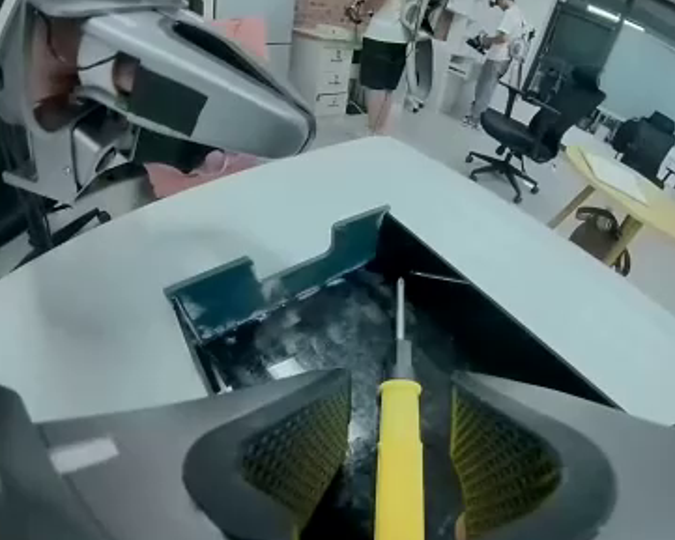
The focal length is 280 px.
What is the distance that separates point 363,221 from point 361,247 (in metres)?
0.022

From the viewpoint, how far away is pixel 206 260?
203 mm

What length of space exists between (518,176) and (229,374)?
238.5 centimetres

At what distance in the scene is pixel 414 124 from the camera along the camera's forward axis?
267.9 cm

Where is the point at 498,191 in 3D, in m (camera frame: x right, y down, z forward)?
(1.184, -0.581, 1.818)

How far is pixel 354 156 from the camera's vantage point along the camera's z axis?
12.70 inches

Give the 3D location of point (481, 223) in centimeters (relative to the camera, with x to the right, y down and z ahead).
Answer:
(14.5, -4.7, 25.9)

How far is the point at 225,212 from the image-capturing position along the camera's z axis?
238 mm

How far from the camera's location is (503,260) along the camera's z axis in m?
0.227

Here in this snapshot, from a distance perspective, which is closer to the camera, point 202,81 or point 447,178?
point 202,81

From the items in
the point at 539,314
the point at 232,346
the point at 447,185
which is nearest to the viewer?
the point at 232,346

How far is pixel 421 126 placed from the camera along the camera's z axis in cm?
265.8

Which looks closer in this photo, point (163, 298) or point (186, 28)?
point (186, 28)

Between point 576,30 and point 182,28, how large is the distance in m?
4.908

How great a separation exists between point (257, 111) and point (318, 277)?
0.344 feet

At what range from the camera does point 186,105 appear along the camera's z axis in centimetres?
9.7

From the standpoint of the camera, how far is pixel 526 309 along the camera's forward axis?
19.3 cm

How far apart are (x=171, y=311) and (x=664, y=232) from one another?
1.052 metres

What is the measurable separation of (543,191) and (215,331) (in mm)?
2644

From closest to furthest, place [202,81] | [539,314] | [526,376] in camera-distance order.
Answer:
[202,81], [526,376], [539,314]

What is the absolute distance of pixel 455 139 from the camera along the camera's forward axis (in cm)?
251.1

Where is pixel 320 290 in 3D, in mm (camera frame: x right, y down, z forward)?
(-11, 13, 188)

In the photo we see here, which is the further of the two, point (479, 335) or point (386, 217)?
point (386, 217)
